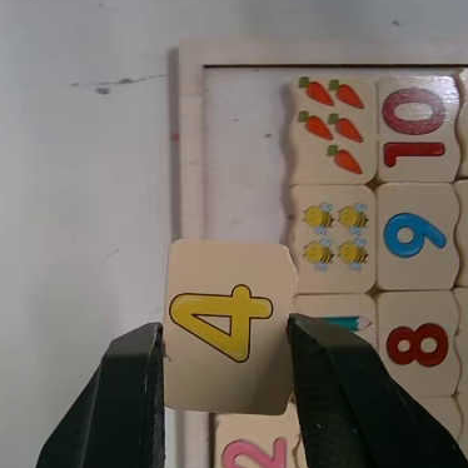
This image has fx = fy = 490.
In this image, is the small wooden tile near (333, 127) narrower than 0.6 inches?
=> No.
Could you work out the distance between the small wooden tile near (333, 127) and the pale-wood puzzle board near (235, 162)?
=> 1.3 inches.
